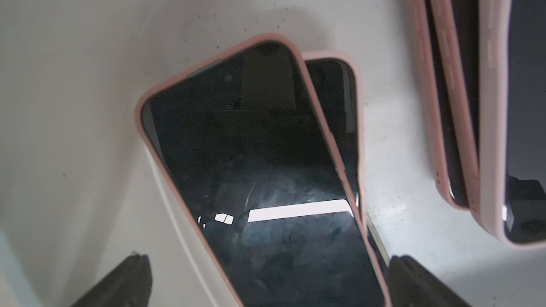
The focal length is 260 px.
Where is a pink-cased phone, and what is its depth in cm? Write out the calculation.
Pixel: (255, 175)
Edge pixels: (197, 232), (339, 167)
Apparent size = √((339 - 197)² + (232 - 167)²) = 156 px
True size ≈ 7.1 cm
Distance = focal length · true size / apparent size = 260 · 7.1 / 156 = 11.8 cm
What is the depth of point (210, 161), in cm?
11.3
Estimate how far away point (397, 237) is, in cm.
15.8
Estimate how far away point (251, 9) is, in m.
0.126
